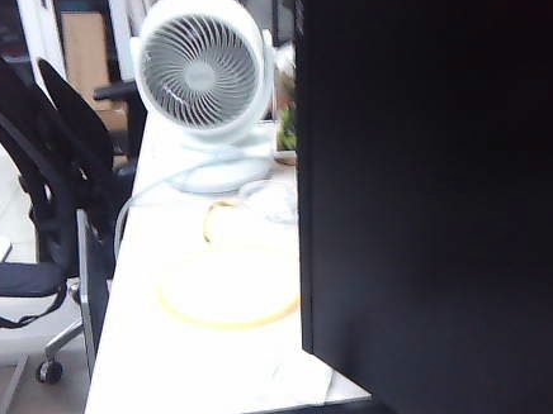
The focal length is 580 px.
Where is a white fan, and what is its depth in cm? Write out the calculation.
Position in the image: (201, 52)
Edges: (138, 89), (270, 89)
Size in the image = 270 − 138 = 132 px
Actual size ≈ 20.8 cm
Distance from the camera = focal length × actual size / size in the image = 580 × 20.8 / 132 = 91.4 cm
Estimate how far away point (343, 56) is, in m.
0.374
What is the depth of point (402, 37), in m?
0.336
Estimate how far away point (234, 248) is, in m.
0.680
